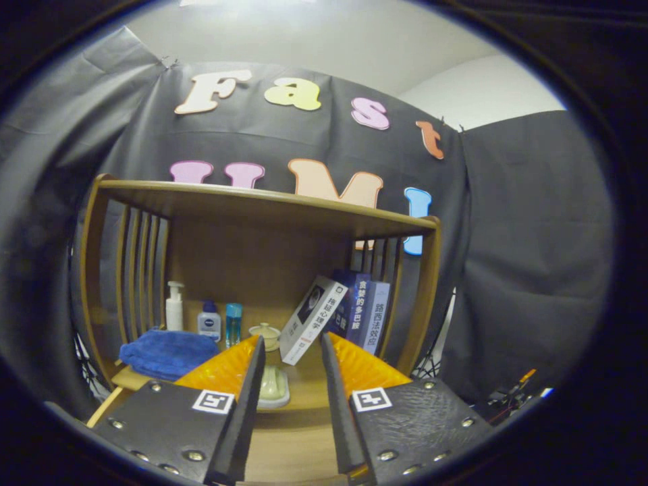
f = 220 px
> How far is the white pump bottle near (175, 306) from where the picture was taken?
around 43.4 centimetres
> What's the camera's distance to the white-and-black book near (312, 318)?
around 45.4 centimetres
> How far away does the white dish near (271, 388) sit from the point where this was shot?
around 28.2 centimetres
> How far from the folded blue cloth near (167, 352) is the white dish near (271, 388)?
around 21.1 centimetres
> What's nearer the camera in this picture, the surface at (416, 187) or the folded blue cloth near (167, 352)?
the folded blue cloth near (167, 352)
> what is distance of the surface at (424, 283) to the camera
around 36.2 centimetres
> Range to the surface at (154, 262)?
around 41.9 centimetres
